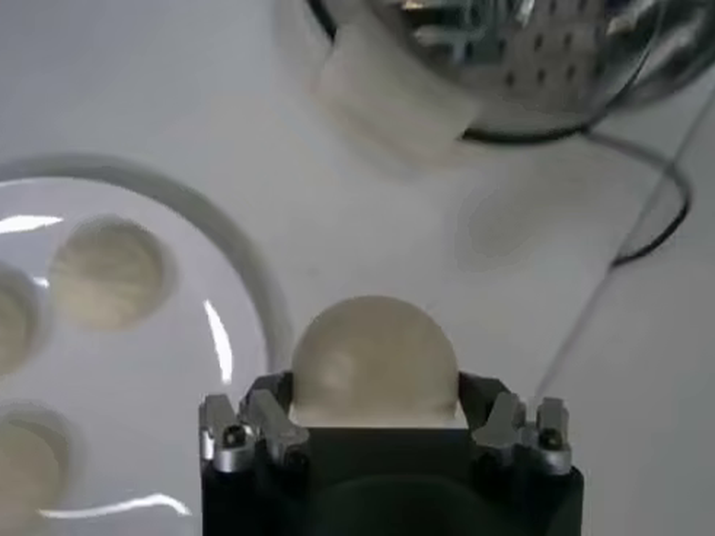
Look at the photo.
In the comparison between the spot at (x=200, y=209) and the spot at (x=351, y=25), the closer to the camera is the spot at (x=351, y=25).
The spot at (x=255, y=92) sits forty-three centimetres from the camera.
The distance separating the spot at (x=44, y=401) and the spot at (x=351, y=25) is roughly thirty-eight centimetres.
